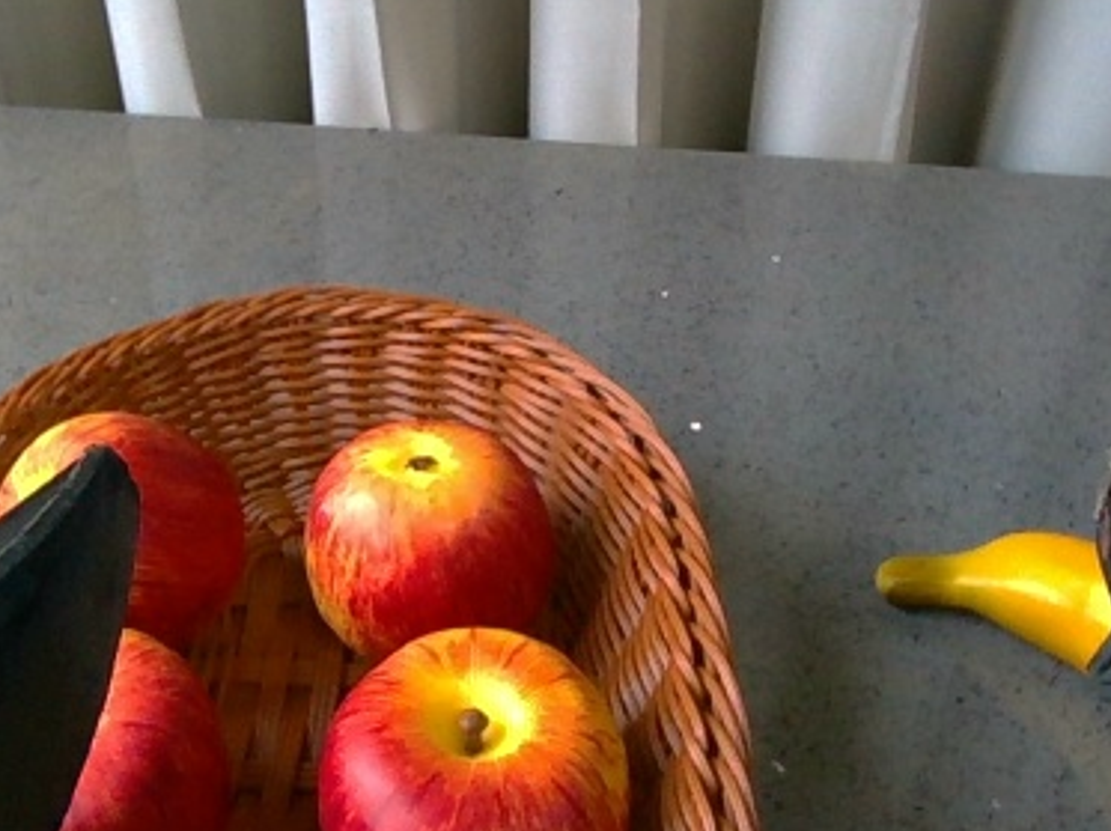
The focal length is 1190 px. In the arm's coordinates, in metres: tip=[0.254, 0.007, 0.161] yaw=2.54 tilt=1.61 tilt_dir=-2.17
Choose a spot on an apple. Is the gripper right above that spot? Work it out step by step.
Apple: pixel (472, 775)
Spot straight below the gripper: below the image
Error right in the image ≈ -0.011 m
Error up in the image ≈ 0.089 m
Image right, in the arm's axes = (cos(yaw), sin(yaw)) = (cos(2.54), sin(2.54)) = (-0.824, 0.566)
Image up, in the arm's axes = (-sin(yaw), cos(yaw)) = (-0.566, -0.824)
Move = error right × image right + error up × image up = -0.011 × (-0.824, 0.566) + 0.089 × (-0.566, -0.824) = (-0.041, -0.080) m
Goal = tip + move = (0.254, 0.007) + (-0.041, -0.080) = (0.213, -0.073) m
Distance to move = √((-0.041)² + (-0.080)²) = 0.090 m
Lined up (within 0.02 m)? 0.090 ≥ 0.02, so no
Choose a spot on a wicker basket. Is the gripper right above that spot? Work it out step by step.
Wicker basket: pixel (278, 373)
Spot straight below the gripper: below the image
Error right in the image ≈ -0.084 m
Error up in the image ≈ 0.274 m
Image right, in the arm's axes = (cos(yaw), sin(yaw)) = (cos(2.54), sin(2.54)) = (-0.824, 0.566)
Image up, in the arm's axes = (-sin(yaw), cos(yaw)) = (-0.566, -0.824)
Move = error right × image right + error up × image up = -0.084 × (-0.824, 0.566) + 0.274 × (-0.566, -0.824) = (-0.086, -0.273) m
Goal = tip + move = (0.254, 0.007) + (-0.086, -0.273) = (0.168, -0.266) m
Distance to move = √((-0.086)² + (-0.273)²) = 0.286 m
Lined up (within 0.02 m)? 0.286 ≥ 0.02, so no
